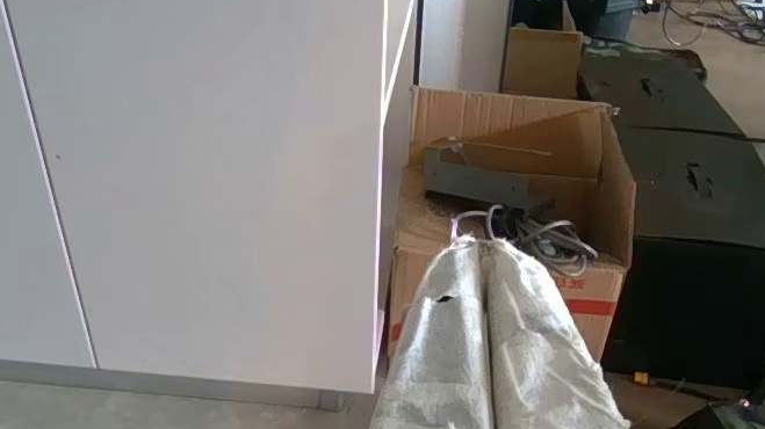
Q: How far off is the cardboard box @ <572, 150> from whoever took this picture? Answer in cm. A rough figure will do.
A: 113
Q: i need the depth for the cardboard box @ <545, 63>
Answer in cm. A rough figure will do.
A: 126
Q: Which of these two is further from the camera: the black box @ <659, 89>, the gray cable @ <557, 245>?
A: black box
